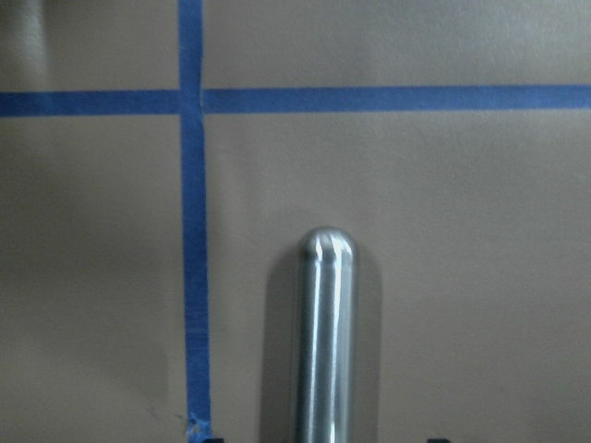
Pixel (319, 189) is at a depth of 6.8 inches.
Measured in 3D, the distance from pixel (6, 247) to pixel (560, 79) is 9.2 inches.
Relative to the camera, pixel (107, 34) sits at a depth of 6.7 inches.
In camera coordinates, pixel (54, 32) has a depth of 6.7 inches.
Along the camera's viewing axis, pixel (382, 351) is 7.0 inches out.
